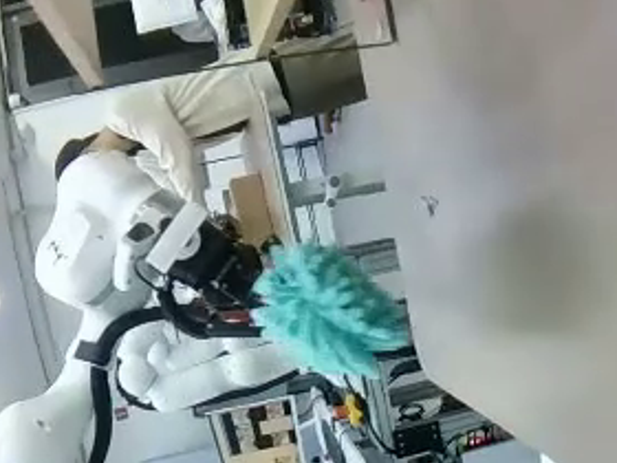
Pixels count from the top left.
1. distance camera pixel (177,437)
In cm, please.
Roughly 427.1 cm.
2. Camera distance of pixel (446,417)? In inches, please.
Roughly 103.1 in.
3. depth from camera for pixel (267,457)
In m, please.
Roughly 3.496 m.
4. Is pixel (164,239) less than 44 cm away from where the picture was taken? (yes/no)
No.
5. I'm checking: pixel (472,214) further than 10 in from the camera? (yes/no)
Yes.
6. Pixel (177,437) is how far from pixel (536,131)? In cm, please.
Roughly 398.7 cm.
